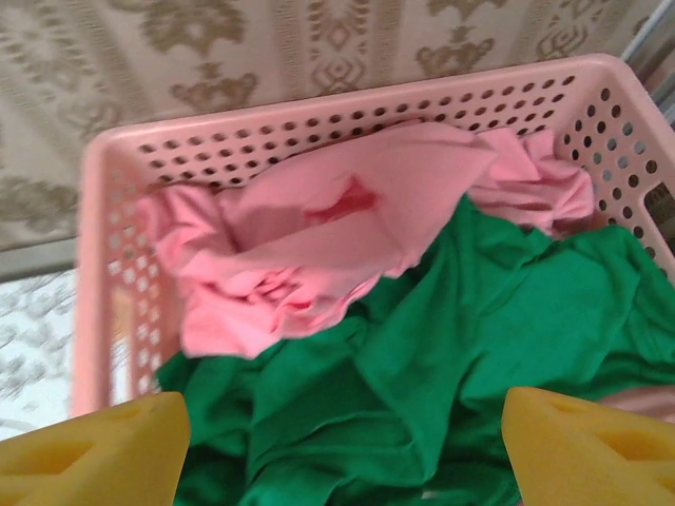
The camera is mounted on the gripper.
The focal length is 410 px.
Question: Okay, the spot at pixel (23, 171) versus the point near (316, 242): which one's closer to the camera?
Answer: point near (316, 242)

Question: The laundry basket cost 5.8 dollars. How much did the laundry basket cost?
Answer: 5.8 dollars

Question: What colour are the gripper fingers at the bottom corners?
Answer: The gripper fingers are yellow.

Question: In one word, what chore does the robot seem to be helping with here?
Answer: Laundry

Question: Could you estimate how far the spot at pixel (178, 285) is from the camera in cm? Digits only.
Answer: 27.4

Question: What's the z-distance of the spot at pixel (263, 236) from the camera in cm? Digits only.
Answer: 25.4

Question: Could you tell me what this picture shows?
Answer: A plastic basket with holes in its sides holds crumpled pieces of fabric, with two yellow gripper fingers at the bottom of the view and a patterned surface behind.

